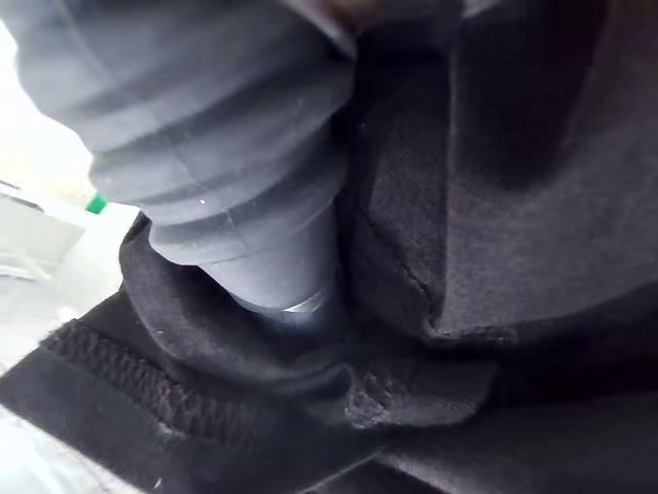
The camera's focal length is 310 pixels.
Looking at this photo, what's the depth of the bunched black cloth at (492, 207) (inches)? A rough figure will do.
3in
Work out how far the spot at pixel (50, 71) is from the camera's viewpoint. Measure in inches. A rough figure will do.
2in
What's the distance to the spot at pixel (191, 128) from the camera position (inches)? A rough figure will do.
2in
how far the spot at pixel (551, 301) from the bunched black cloth at (492, 207)
Measure in inches. A rough figure will do.
1in
Now find how far the spot at pixel (191, 128) is from the spot at pixel (584, 152). Measure in inches. A rough figure will do.
3in
How far off is the spot at pixel (584, 152) from whoever took this picture (inches)? A rough figure will do.
3in
What is the distance between the camera and the spot at pixel (227, 447) (inches)? A rough figure will do.
3in
